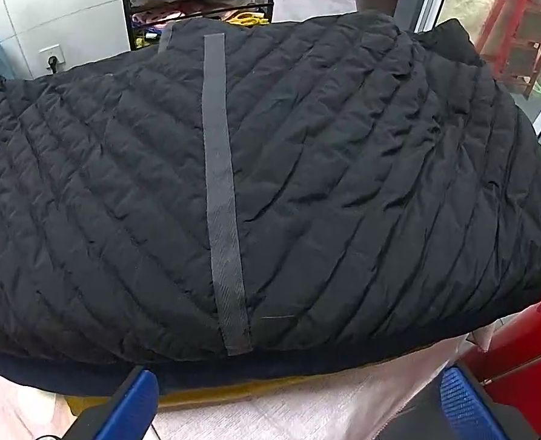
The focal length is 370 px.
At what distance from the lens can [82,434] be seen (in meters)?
0.070

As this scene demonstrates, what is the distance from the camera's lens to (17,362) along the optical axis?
257 mm

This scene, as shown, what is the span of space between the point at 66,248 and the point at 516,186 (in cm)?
29.6

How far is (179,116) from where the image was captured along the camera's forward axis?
0.760ft

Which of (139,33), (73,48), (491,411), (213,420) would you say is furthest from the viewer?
(73,48)

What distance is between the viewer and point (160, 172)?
215 millimetres

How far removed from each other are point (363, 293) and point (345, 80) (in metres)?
0.138

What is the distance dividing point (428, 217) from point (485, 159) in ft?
0.256

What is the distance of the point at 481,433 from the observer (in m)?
0.072

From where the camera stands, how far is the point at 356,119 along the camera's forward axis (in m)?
0.227

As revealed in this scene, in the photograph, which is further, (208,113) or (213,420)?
(213,420)

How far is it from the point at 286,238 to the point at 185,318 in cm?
6.9

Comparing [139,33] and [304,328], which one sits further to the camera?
[139,33]

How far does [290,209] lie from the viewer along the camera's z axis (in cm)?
20.3

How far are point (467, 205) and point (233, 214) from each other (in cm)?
14.8

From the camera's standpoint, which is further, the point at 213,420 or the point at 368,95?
the point at 213,420

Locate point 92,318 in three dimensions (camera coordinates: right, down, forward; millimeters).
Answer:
(-101, 52, 190)

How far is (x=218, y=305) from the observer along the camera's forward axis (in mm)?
192

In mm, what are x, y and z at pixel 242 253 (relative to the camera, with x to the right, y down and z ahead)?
(-15, 17, 195)

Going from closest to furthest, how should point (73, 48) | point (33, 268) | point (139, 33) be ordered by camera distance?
point (33, 268) < point (139, 33) < point (73, 48)

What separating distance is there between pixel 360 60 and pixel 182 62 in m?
0.127

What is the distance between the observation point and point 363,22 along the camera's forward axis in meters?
0.254

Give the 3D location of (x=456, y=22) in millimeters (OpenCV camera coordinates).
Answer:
(163, -188, 279)
